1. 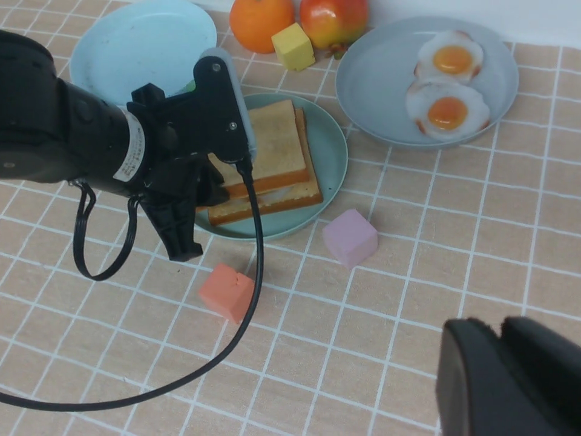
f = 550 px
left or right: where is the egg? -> right
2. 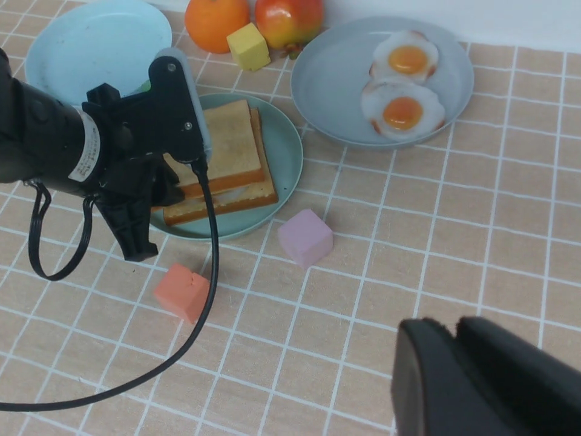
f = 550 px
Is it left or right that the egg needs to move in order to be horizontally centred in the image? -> left
